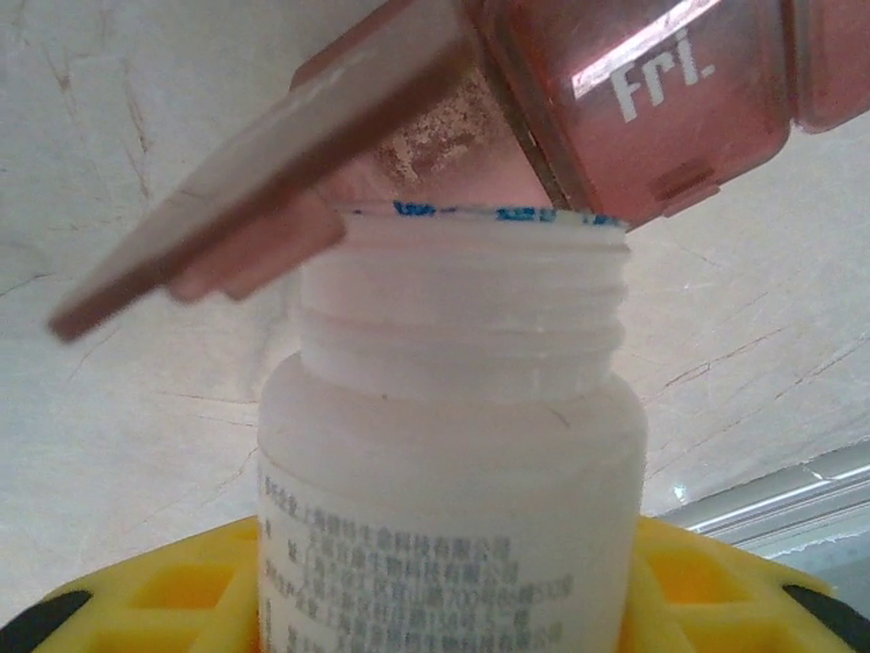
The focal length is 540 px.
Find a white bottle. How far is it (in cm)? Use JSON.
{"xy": [454, 436], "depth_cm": 5.4}
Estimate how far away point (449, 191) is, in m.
0.09
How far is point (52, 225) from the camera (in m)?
0.09
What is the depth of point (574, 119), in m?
0.06
